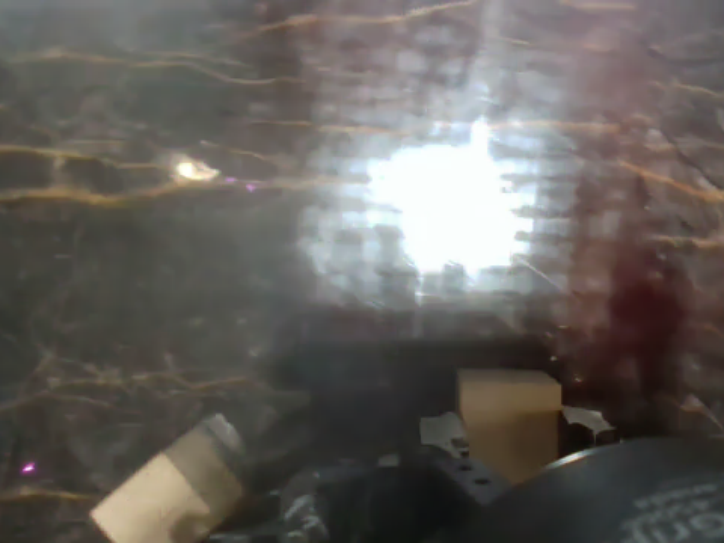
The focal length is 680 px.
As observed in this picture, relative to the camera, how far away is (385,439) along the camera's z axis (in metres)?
0.231

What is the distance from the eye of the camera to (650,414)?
228mm

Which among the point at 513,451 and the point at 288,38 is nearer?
the point at 513,451

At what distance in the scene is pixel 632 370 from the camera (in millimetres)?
228

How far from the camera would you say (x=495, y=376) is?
20.0 centimetres

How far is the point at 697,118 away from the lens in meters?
0.227

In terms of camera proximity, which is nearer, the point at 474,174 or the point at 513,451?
the point at 513,451

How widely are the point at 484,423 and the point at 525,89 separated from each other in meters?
0.113

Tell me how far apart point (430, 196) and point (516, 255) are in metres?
0.035

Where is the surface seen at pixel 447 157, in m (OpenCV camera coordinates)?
(0.029, -0.039, 0.230)

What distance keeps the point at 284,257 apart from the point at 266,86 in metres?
0.058

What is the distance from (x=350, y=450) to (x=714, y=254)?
5.50 inches

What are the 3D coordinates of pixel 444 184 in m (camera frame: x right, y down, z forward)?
(0.028, -0.029, 0.230)

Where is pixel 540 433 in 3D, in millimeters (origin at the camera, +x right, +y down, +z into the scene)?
(49, 45, 186)

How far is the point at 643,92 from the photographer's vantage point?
0.746 ft

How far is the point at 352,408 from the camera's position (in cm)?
23.2

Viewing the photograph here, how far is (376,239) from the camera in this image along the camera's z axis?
0.231 meters

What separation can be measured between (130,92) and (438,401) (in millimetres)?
147

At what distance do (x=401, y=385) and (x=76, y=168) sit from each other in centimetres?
13.2

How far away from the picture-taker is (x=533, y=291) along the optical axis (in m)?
0.229
